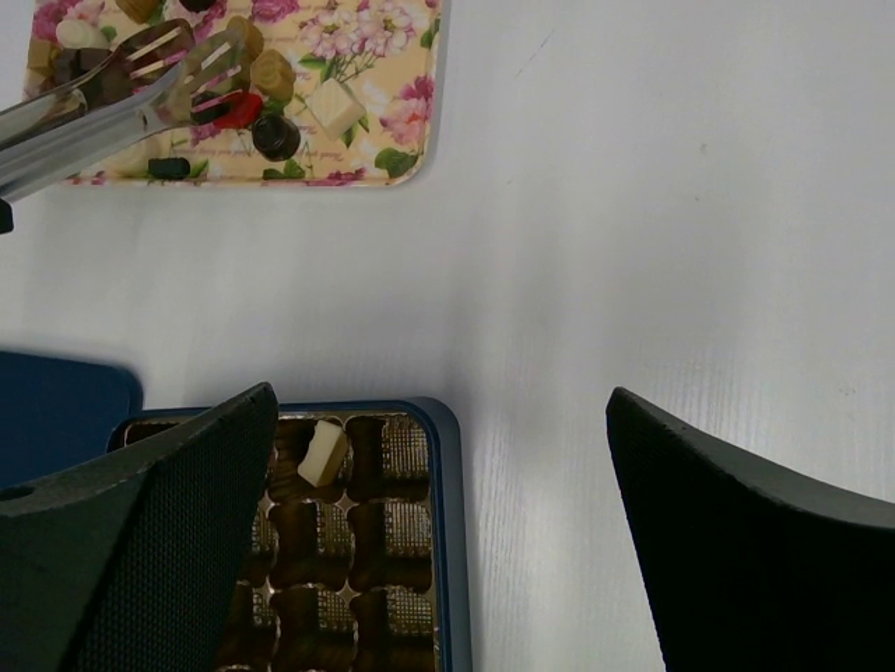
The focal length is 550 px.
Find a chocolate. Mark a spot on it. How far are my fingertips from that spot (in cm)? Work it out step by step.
Where the fingertips would meet: at (439, 401), depth ≈ 14.9 cm
Chocolate: at (274, 133), depth ≈ 32.9 cm
Forward = object depth - fingertip depth = 32.9 - 14.9 = 18.0 cm
Right of the fingertips ≈ -10.3 cm
Down from the fingertips ≈ -14.0 cm
Distance = √(forward² + right² + down²) = √(18.0² + (-10.3)² + (-14.0)²) = 25.0 cm
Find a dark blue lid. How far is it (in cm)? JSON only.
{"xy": [63, 406], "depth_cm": 36.4}
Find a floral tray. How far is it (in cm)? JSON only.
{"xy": [371, 45], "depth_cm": 33.7}
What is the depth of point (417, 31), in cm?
33.3
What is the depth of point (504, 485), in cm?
30.2
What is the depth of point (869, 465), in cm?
26.6
